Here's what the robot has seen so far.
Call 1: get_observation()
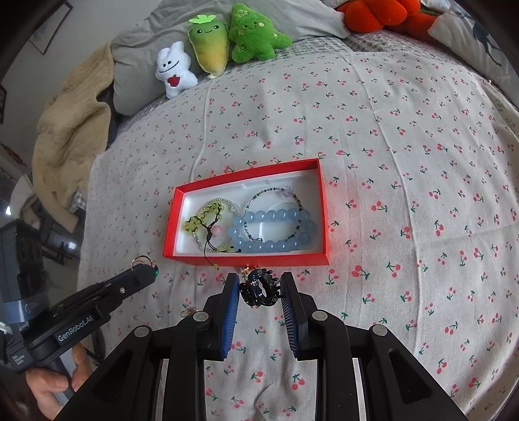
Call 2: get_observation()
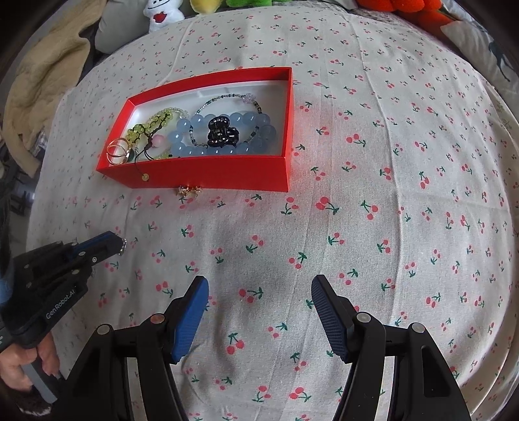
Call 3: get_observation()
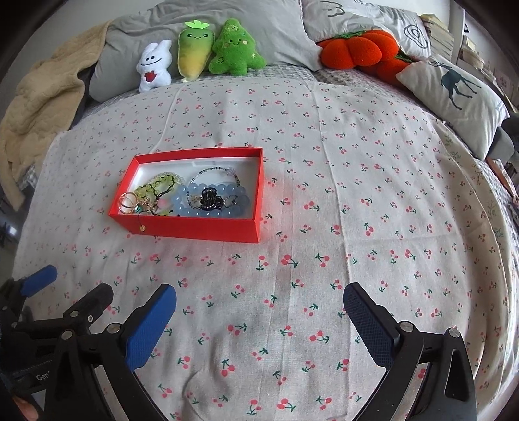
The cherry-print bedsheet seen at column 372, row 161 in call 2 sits 0.15 meters from the camera.
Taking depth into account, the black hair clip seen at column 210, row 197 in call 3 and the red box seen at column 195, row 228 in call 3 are 0.04 meters apart.
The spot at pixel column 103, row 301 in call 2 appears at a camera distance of 0.16 meters.
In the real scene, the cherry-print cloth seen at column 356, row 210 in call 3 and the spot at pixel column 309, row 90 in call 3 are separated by 0.30 meters, point to point.
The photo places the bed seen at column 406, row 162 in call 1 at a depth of 0.19 meters.
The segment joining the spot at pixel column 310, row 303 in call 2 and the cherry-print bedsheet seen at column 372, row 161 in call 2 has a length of 0.13 meters.
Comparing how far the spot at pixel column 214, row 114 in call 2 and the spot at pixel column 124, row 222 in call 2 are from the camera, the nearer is the spot at pixel column 214, row 114 in call 2.
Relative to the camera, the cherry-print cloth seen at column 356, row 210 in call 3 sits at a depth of 0.23 meters.
